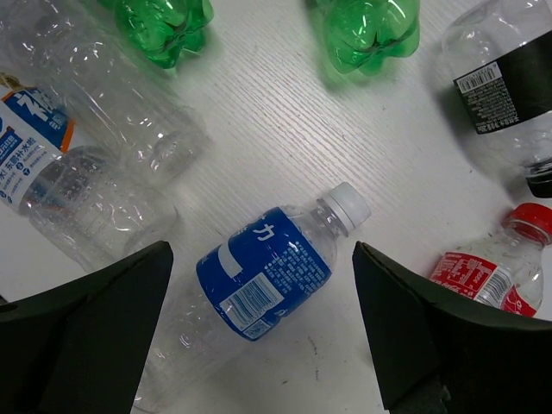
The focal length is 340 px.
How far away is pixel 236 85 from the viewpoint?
258 mm

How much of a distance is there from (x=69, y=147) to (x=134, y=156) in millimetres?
50

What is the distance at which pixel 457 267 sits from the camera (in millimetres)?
229

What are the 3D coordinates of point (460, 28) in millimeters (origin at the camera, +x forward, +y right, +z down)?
(213, 117, -117)

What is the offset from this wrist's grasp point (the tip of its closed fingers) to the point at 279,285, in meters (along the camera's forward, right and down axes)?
(0.054, 0.008, 0.027)

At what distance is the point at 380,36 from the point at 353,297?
7.21 inches

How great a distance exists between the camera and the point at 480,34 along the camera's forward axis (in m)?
0.204

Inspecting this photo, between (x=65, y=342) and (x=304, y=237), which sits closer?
(x=65, y=342)

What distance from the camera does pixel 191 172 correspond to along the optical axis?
0.261 m

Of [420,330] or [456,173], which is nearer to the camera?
[420,330]

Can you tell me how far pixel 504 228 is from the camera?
0.831ft

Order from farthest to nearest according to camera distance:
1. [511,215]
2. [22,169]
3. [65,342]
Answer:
[511,215] → [22,169] → [65,342]

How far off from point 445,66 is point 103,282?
0.273 metres

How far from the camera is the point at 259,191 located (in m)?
0.260

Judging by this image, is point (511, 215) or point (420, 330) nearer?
point (420, 330)

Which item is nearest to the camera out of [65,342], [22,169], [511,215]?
[65,342]

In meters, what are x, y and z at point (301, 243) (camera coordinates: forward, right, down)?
(0.205, 0.015, 0.019)

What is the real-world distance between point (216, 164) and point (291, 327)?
140 mm

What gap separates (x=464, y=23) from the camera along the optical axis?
0.689 feet

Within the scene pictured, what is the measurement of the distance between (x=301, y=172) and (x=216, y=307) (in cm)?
11.8

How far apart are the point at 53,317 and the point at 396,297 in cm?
8.7

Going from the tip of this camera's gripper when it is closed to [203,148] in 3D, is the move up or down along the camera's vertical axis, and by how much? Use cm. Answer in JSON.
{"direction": "up", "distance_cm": 6.5}

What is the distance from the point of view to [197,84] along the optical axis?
25.8 cm

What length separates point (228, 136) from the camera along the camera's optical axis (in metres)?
0.259

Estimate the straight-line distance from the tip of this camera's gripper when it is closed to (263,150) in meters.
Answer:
0.127

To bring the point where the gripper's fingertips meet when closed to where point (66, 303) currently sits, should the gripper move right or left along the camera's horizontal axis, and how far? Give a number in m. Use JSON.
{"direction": "left", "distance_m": 0.043}

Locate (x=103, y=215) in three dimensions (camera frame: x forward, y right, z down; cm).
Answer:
(25.1, -12.9, 0.2)
